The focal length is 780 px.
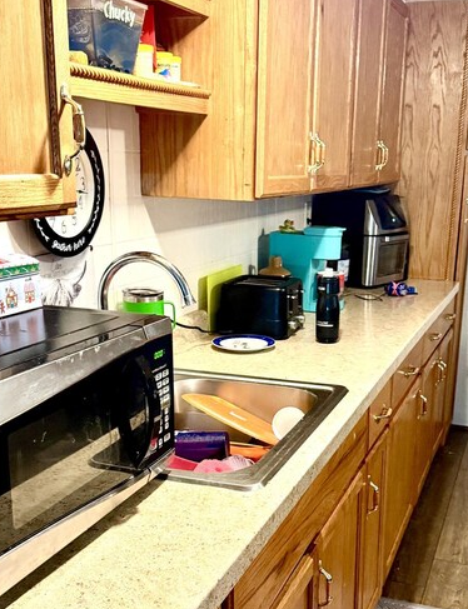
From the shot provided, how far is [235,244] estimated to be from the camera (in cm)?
282

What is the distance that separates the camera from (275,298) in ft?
7.96

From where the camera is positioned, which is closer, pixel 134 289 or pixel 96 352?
pixel 96 352

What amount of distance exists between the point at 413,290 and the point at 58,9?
2.44 m

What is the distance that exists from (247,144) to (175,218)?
44 cm

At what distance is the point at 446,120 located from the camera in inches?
144

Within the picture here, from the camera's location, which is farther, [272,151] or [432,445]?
[432,445]

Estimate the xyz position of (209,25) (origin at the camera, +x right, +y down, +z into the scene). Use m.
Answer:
(-0.06, -0.67, 1.97)

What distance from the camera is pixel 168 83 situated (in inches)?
70.5

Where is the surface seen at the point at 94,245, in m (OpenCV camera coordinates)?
(-0.34, -0.14, 1.95)

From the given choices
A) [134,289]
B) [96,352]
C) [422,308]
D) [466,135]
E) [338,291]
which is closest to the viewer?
[96,352]

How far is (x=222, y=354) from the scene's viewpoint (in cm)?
222

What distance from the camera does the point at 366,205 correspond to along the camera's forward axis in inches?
131

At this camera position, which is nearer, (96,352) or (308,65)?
(96,352)

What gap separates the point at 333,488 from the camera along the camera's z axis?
66.4 inches

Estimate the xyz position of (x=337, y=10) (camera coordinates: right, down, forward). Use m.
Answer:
(0.33, -0.93, 2.56)

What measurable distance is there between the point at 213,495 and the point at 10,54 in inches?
28.7

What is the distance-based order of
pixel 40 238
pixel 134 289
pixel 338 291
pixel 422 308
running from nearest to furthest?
pixel 40 238 → pixel 134 289 → pixel 338 291 → pixel 422 308

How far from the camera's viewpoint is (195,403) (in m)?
1.87

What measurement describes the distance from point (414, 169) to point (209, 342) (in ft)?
5.98

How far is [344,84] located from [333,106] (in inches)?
6.1

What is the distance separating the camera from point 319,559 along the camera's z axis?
5.22 feet

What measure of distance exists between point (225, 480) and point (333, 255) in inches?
66.3
